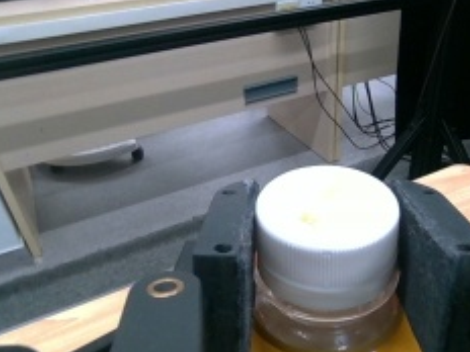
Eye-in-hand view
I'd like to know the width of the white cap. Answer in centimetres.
2.8
